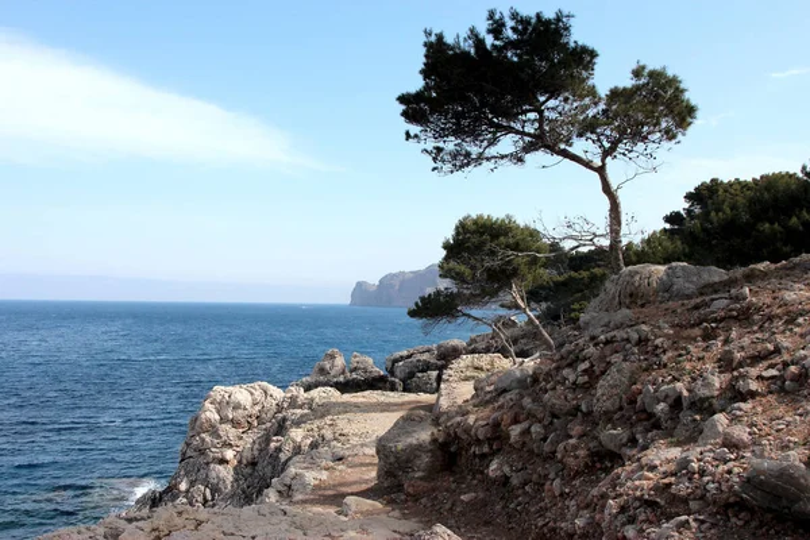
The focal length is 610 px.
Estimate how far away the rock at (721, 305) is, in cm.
940.6
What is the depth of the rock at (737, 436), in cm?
622.7
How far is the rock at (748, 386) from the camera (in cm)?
708.0
